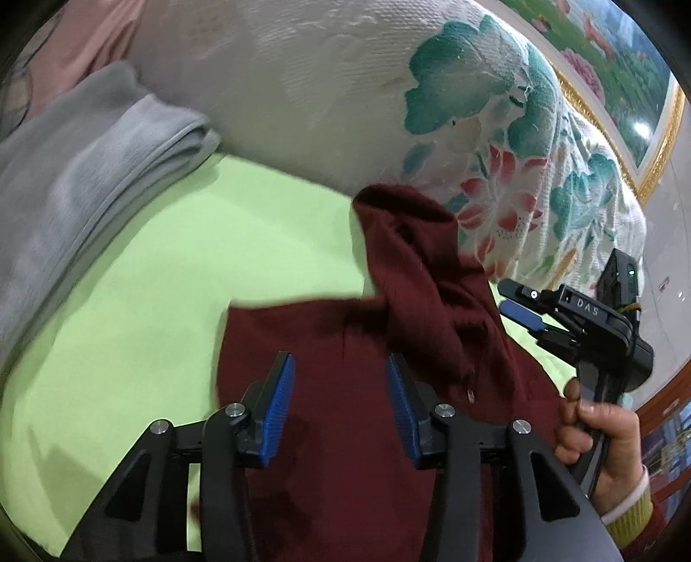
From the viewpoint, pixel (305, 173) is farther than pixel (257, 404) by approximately 26 centimeters.
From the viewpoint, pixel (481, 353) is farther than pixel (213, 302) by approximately 8 centimeters.
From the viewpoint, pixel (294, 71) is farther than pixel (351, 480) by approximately 9 centimeters.
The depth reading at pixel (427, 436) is 7 centimeters.
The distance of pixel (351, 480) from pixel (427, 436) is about 13 centimeters.
